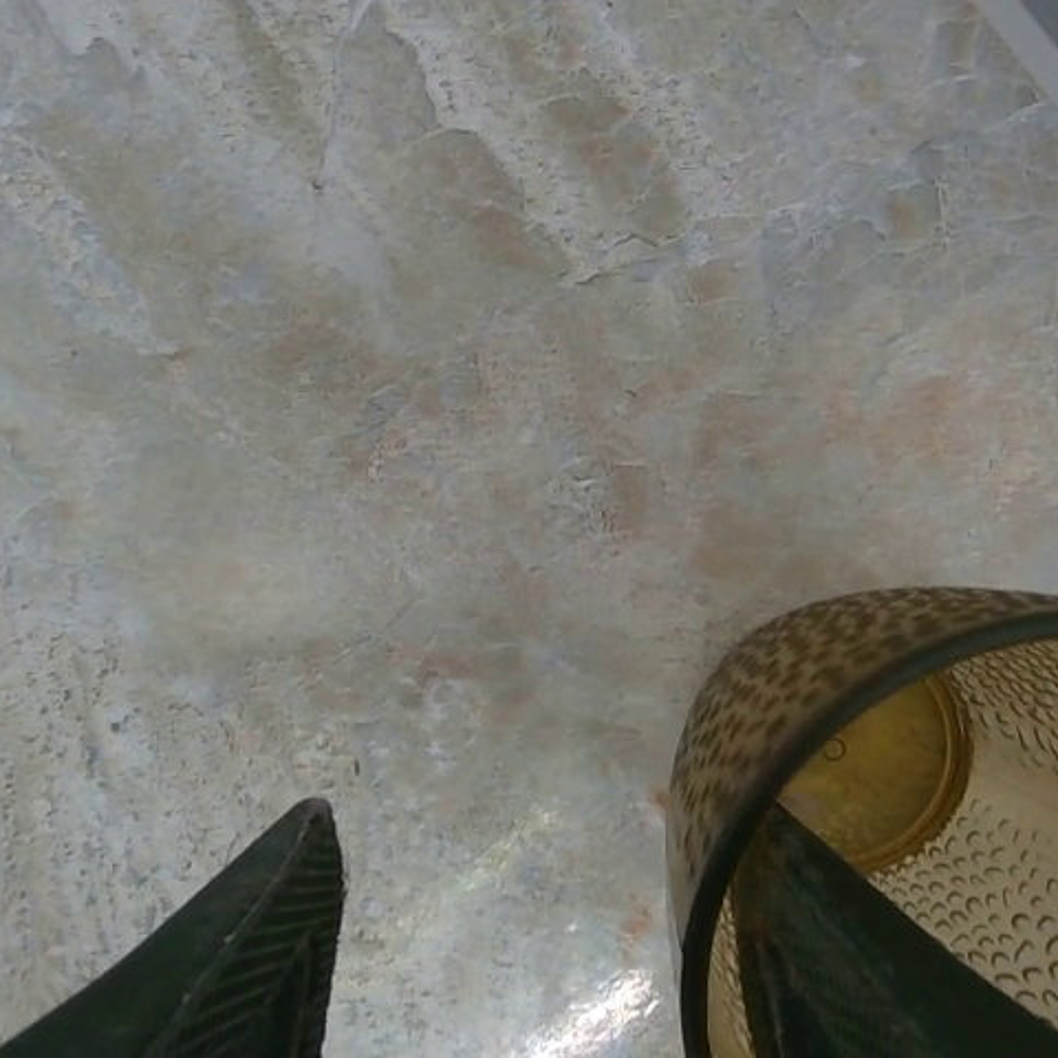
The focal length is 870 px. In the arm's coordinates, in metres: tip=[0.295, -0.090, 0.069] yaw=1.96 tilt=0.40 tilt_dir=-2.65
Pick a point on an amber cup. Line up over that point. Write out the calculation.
Amber cup: pixel (964, 821)
Where the gripper would land: (550, 701)
Gap right in the picture ≈ 0.074 m
Gap up in the picture ≈ -0.021 m
Picture right, in the arm's axes = (cos(yaw), sin(yaw)) = (cos(1.96), sin(1.96)) = (-0.379, 0.925)
Picture up, in the arm's axes = (-sin(yaw), cos(yaw)) = (-0.925, -0.379)
Move = gap right · picture right + gap up · picture up = 0.074 · (-0.379, 0.925) + (-0.021) · (-0.925, -0.379) = (-0.009, 0.076) m
Goal = tip + move = (0.295, -0.090) + (-0.009, 0.076) = (0.286, -0.014) m
Distance to move = √((-0.009)² + 0.076²) = 0.077 m
Lined up before the move (within 0.02 m)? 0.077 ≥ 0.02, so no
